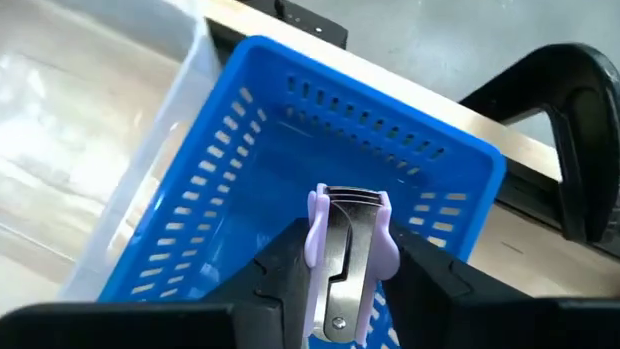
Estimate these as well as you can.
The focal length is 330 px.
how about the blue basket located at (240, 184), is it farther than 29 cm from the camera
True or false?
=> false
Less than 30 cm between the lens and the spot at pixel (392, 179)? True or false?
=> true
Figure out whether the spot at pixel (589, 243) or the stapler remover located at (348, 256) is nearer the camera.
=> the stapler remover located at (348, 256)
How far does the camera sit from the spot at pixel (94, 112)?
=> 18.3 cm
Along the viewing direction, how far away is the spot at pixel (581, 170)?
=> 14.7 cm
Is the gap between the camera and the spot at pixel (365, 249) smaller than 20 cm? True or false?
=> true
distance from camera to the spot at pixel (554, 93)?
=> 15.6 cm
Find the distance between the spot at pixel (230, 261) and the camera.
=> 17.0 cm
